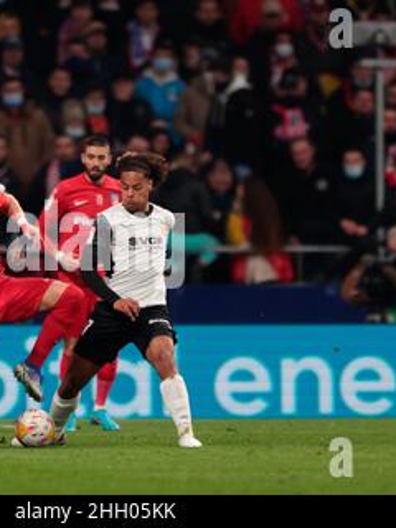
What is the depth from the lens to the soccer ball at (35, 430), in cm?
1596.1
